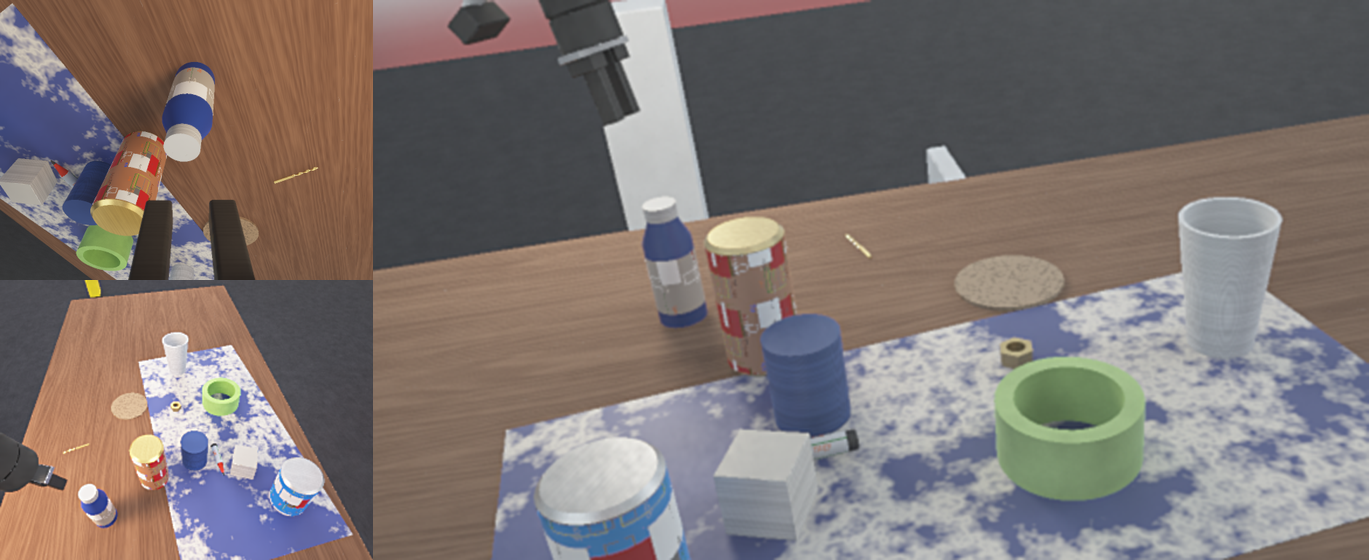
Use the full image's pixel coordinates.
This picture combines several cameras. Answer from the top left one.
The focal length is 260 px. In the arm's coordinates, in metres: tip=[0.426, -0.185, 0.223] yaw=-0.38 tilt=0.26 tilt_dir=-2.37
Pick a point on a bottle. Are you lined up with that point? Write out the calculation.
Bottle: at (189, 111)
Where the gripper would land: (208, 61)
Error right in the picture ~ -0.012 m
Error up in the picture ~ -0.005 m
Picture right, in the arm's axes = (cos(yaw), sin(yaw)) = (cos(-0.38), sin(-0.38)) = (0.929, -0.371)
Picture up, in the arm's axes = (-sin(yaw), cos(yaw)) = (0.371, 0.929)
Move = error right * picture right + error up * picture up = -0.012 * (0.929, -0.371) + (-0.005) * (0.371, 0.929) = (-0.013, 0.000) m
New position = tip + move = (0.426, -0.185) + (-0.013, 0.000) = (0.413, -0.185) m
Length of the move = sqrt((-0.013)**2 + 0.000**2) = 0.013 m
Lined up (within 0.02 m)? 0.013 < 0.02, so yes
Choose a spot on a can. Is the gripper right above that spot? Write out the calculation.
Can: at (130, 184)
Where the gripper would land: (208, 61)
Error right in the picture ~ -0.077 m
Error up in the picture ~ -0.099 m
Picture right, in the arm's axes = (cos(yaw), sin(yaw)) = (cos(-0.38), sin(-0.38)) = (0.929, -0.371)
Picture up, in the arm's axes = (-sin(yaw), cos(yaw)) = (0.371, 0.929)
Move = error right * picture right + error up * picture up = -0.077 * (0.929, -0.371) + (-0.099) * (0.371, 0.929) = (-0.108, -0.063) m
New position = tip + move = (0.426, -0.185) + (-0.108, -0.063) = (0.318, -0.248) m
Length of the move = sqrt((-0.108)**2 + (-0.063)**2) = 0.125 m
Lined up (within 0.02 m)? 0.125 >= 0.02, so no
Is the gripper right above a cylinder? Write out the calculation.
Cylinder: at (85, 192)
Where the gripper would land: (208, 61)
Error right in the picture ~ -0.160 m
Error up in the picture ~ -0.165 m
Picture right, in the arm's axes = (cos(yaw), sin(yaw)) = (cos(-0.38), sin(-0.38)) = (0.929, -0.371)
Picture up, in the arm's axes = (-sin(yaw), cos(yaw)) = (0.371, 0.929)
Move = error right * picture right + error up * picture up = -0.160 * (0.929, -0.371) + (-0.165) * (0.371, 0.929) = (-0.210, -0.094) m
New position = tip + move = (0.426, -0.185) + (-0.210, -0.094) = (0.216, -0.279) m
Length of the move = sqrt((-0.210)**2 + (-0.094)**2) = 0.230 m
Lined up (within 0.02 m)? 0.230 >= 0.02, so no
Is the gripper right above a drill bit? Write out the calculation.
Drill bit: at (293, 175)
Where the gripper would land: (208, 61)
Error right in the picture ~ 0.128 m
Error up in the picture ~ -0.165 m
Picture right, in the arm's axes = (cos(yaw), sin(yaw)) = (cos(-0.38), sin(-0.38)) = (0.929, -0.371)
Picture up, in the arm's axes = (-sin(yaw), cos(yaw)) = (0.371, 0.929)
Move = error right * picture right + error up * picture up = 0.128 * (0.929, -0.371) + (-0.165) * (0.371, 0.929) = (0.058, -0.201) m
New position = tip + move = (0.426, -0.185) + (0.058, -0.201) = (0.484, -0.386) m
Length of the move = sqrt(0.058**2 + (-0.201)**2) = 0.209 m
Lined up (within 0.02 m)? 0.209 >= 0.02, so no
